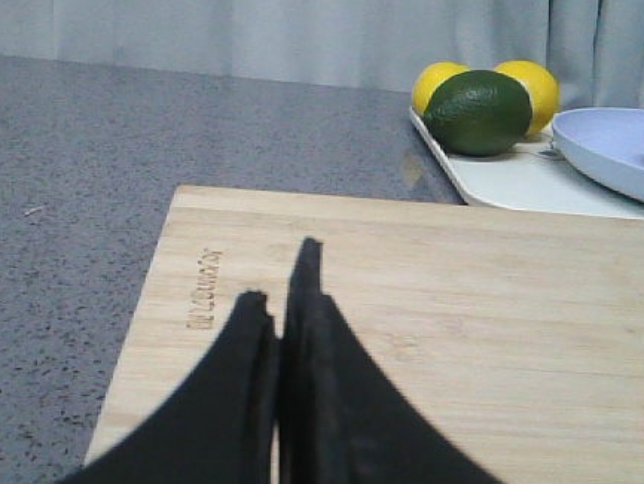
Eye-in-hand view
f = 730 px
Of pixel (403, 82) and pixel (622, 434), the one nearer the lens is pixel (622, 434).
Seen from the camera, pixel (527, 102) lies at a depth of 56.0 cm.
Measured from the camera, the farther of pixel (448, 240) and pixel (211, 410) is pixel (448, 240).
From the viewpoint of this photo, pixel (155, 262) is 32.3 cm away.
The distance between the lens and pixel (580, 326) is 31.6 cm.
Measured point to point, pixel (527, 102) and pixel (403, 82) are 24.8 cm apart.
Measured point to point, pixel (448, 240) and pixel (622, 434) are 15.0 cm apart.
